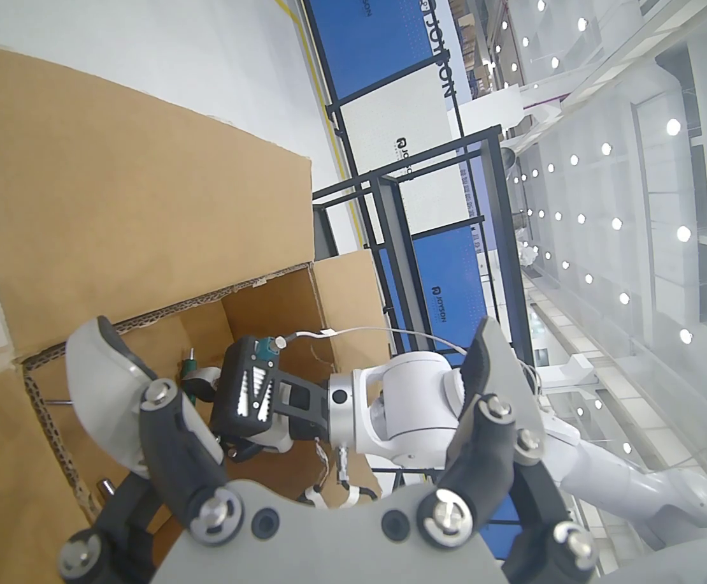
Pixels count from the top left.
Q: What is the Euclidean distance between the surface at column 18, row 546 and the surface at column 604, row 136?
A) 6.54 m
B) 4.28 m
A: A
Q: Where along the depth axis is the surface at column 611, row 253, counting from the camera?
A) 4.95 m
B) 1.07 m
C) 1.78 m
D) 2.97 m
A: A
Q: how far apart the surface at column 649, row 320 and the surface at column 121, row 245
A) 12.42 m
B) 6.27 m
A: B
Q: How far away from the viewer does the surface at column 649, row 320 sit?
A) 2.99 m
B) 4.50 m
C) 1.99 m
A: B
Q: Estimate how far from the lens the surface at column 413, row 42 is.
A) 10.30 m
B) 4.14 m
C) 6.53 m
D) 2.62 m
A: D
Q: what's the real distance the surface at column 614, row 125 to the surface at column 611, row 253
A) 3.29 m
B) 5.74 m
C) 1.88 m
D) 1.08 m
A: C
Q: What's the distance to the surface at column 614, row 125 from the camera position?
A) 1.53 m
B) 2.63 m
C) 4.52 m
A: C
